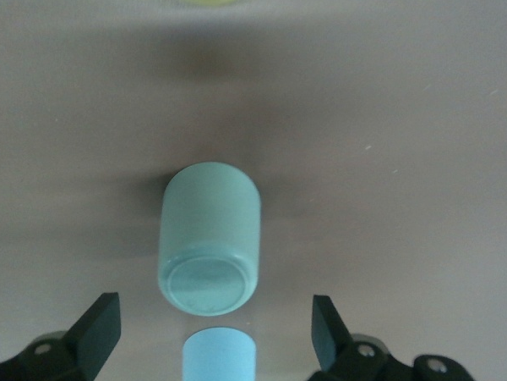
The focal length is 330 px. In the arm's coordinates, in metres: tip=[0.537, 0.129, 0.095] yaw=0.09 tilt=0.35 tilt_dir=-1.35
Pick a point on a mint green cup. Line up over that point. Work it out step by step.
Mint green cup: at (209, 237)
Spot straight below the gripper: (219, 280)
Error right in the image ~ -0.004 m
Error up in the image ~ 0.022 m
Image right, in the arm's axes = (cos(yaw), sin(yaw)) = (cos(0.09), sin(0.09)) = (0.996, 0.090)
Image up, in the arm's axes = (-sin(yaw), cos(yaw)) = (-0.090, 0.996)
Move = error right * image right + error up * image up = -0.004 * (0.996, 0.090) + 0.022 * (-0.090, 0.996) = (-0.006, 0.022) m
Target = tip + move = (0.537, 0.129) + (-0.006, 0.022) = (0.531, 0.151) m
Length of the move = sqrt((-0.006)**2 + 0.022**2) = 0.023 m
Lined up to begin with (within 0.02 m)? 0.023 >= 0.02, so no
